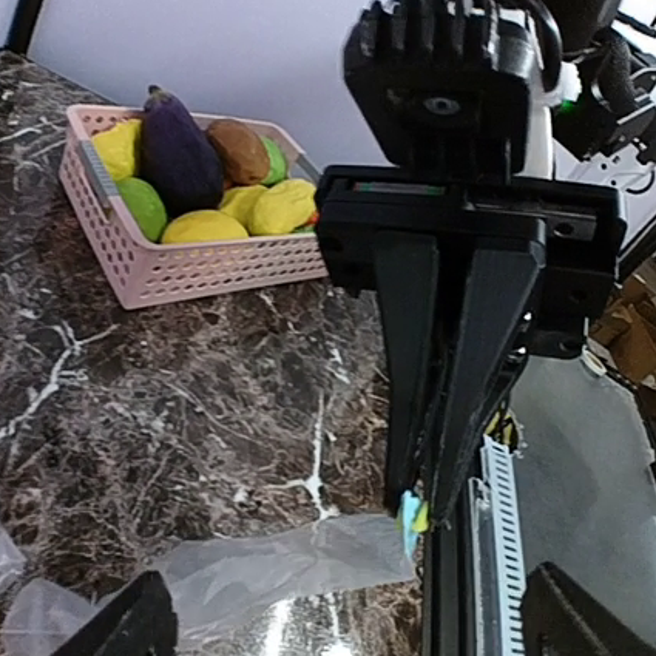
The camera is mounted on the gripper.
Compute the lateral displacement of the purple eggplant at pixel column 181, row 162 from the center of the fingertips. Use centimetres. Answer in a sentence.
Measured left/right from the fingertips, the purple eggplant at pixel column 181, row 162 sits 15.0cm left.
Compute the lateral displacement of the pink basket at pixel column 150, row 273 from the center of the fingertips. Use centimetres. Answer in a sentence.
Measured left/right from the fingertips, the pink basket at pixel column 150, row 273 sits 15.3cm left.
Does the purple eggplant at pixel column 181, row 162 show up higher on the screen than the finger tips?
Yes.
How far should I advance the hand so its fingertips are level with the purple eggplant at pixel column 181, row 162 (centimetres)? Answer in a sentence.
The approach-axis offset between the TCP and the purple eggplant at pixel column 181, row 162 is 42.1cm.
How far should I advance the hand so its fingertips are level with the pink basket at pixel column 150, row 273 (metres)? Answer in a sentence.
Looking down the gripper's axis, the fingertips are behind the pink basket at pixel column 150, row 273 by 0.320m.
